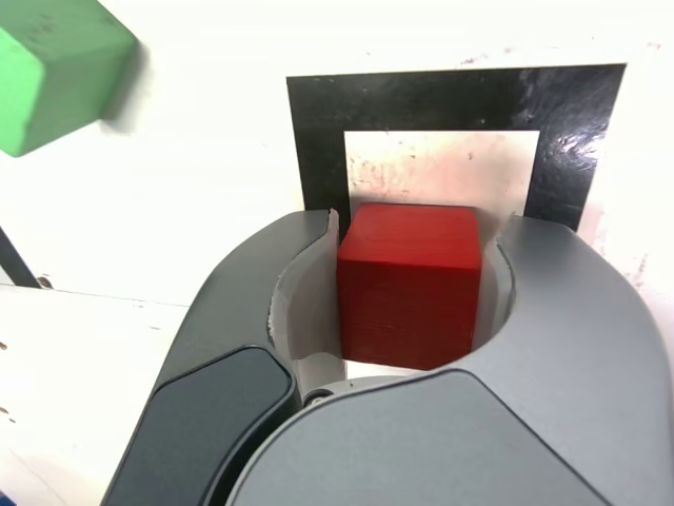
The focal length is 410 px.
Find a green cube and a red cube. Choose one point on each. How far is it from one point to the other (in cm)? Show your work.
Green cube: pixel (66, 52), depth ~ 11.4 cm
Red cube: pixel (408, 258), depth ~ 11.4 cm
Gap in the image plane ~ 11.1 cm
Depth gap = 11.4 - 11.4 = 0.0 cm
Distance = sqrt(gap in the image plane**2 + depth gap**2) = sqrt(11.1**2 + 0.0**2) = 11.1 cm
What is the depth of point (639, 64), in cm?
10.9
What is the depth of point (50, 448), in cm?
39.4
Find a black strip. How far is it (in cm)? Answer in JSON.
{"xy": [565, 102], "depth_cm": 11.8}
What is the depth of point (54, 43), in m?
0.112
